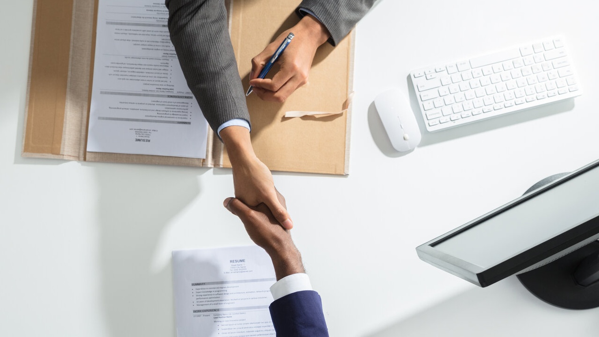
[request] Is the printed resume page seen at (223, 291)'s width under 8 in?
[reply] Yes.
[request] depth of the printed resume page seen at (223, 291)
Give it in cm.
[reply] I'd say 87.5 cm.
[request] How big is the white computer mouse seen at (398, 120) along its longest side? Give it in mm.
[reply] My estimate is 113 mm.
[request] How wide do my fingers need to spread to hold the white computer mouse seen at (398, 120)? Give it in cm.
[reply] Probably around 5.7 cm.
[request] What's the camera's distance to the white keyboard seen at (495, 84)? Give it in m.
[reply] Depth: 0.911 m.
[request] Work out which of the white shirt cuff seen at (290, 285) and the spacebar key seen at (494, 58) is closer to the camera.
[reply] The white shirt cuff is closest.
